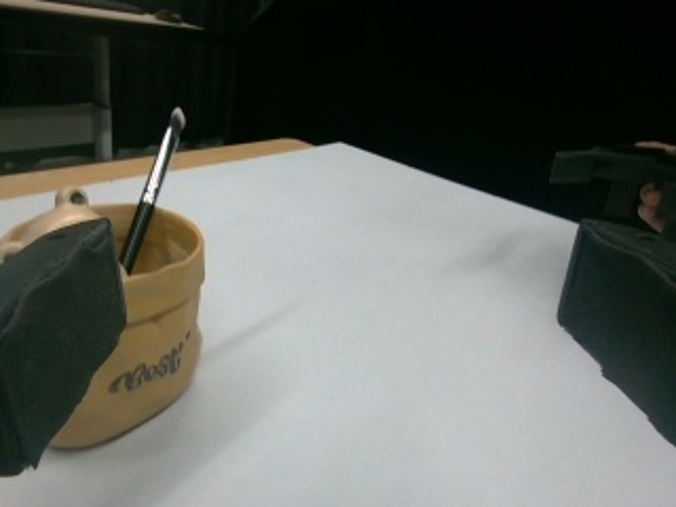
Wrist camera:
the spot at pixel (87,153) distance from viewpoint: 178.1 centimeters
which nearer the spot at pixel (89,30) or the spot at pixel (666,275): the spot at pixel (666,275)
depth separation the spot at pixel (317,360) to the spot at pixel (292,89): 120.8 centimeters
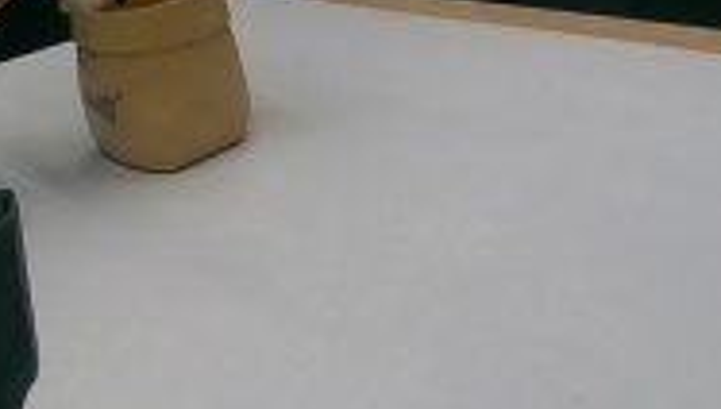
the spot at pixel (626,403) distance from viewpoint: 22.1 centimeters
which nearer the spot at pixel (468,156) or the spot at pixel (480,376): the spot at pixel (480,376)
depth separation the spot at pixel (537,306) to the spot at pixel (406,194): 7.8 centimeters
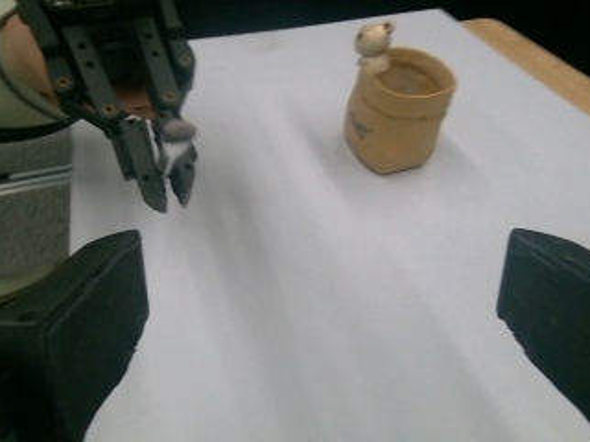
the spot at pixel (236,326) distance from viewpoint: 24.9 centimeters
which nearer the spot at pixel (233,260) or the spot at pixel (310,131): the spot at pixel (233,260)
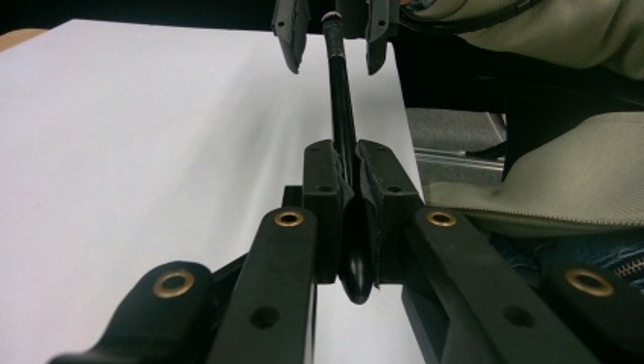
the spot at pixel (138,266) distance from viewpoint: 19.3 centimeters
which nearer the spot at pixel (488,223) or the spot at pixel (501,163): the spot at pixel (488,223)
